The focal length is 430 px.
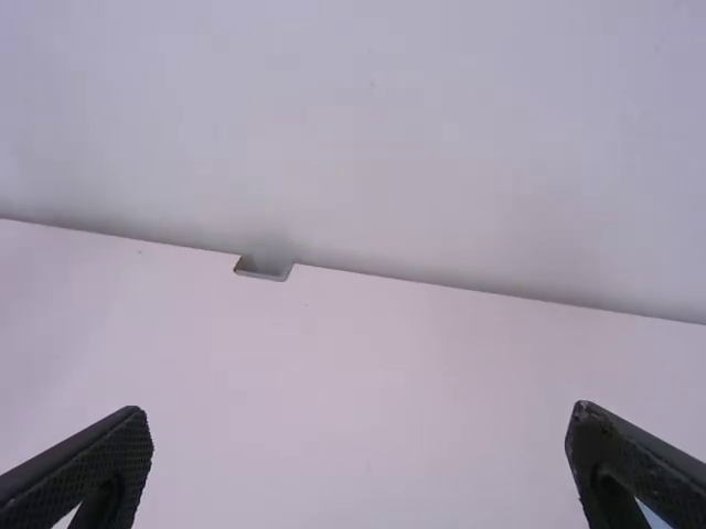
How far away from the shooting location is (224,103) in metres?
0.41

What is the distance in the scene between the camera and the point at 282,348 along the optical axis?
41.5 cm

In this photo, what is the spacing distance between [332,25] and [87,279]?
0.38 m

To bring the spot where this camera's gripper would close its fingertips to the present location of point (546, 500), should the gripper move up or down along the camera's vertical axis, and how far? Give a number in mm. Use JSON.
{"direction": "down", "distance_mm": 134}

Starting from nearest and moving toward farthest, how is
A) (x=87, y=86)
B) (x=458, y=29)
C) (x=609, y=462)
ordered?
(x=609, y=462), (x=458, y=29), (x=87, y=86)

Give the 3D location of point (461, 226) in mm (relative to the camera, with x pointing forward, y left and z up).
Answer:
(443, -110, 44)

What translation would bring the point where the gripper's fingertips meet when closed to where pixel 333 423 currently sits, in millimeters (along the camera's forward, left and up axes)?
(264, 18, -93)

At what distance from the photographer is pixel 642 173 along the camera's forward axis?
0.36 meters

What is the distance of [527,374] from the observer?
15.34 inches

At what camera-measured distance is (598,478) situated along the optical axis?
8.3 cm

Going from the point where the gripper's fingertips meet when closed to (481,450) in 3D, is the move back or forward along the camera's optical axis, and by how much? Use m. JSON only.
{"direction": "forward", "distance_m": 0.246}

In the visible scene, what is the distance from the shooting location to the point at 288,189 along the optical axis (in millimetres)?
462

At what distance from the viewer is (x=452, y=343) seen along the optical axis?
417 mm

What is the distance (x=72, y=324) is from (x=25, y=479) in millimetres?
446

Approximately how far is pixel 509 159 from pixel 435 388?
0.21 m

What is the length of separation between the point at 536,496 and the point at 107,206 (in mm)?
562

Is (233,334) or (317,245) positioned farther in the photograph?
(317,245)

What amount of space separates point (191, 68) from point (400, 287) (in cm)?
29.7

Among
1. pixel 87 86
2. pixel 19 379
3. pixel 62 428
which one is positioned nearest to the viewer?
pixel 62 428

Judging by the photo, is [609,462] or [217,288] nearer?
[609,462]

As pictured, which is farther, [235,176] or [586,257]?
[235,176]

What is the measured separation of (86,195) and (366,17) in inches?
16.44

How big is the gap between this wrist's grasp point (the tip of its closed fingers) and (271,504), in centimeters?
26.5

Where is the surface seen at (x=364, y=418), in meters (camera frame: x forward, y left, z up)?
(0.362, -0.009, -0.124)

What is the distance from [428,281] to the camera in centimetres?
50.2

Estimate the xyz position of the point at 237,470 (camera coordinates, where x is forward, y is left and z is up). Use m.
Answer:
(0.331, 0.090, -0.155)

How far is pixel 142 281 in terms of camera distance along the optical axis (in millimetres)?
482
